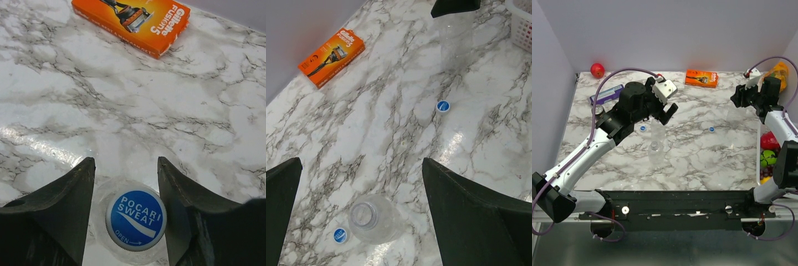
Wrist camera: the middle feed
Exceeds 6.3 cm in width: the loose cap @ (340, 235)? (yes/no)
No
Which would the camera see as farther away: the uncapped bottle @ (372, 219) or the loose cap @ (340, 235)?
loose cap
